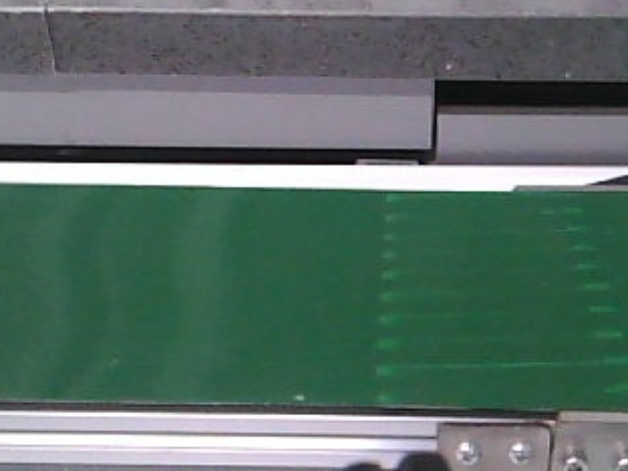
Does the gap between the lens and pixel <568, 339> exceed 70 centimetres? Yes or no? no
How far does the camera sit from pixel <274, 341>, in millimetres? Somewhere near 323 millimetres.
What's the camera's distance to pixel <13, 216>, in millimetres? Its depth is about 406 millimetres.
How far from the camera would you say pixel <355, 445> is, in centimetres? Depth: 29.3 centimetres.
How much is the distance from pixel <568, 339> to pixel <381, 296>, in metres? About 0.066 metres, straight-line.
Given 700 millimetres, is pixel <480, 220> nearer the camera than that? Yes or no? yes
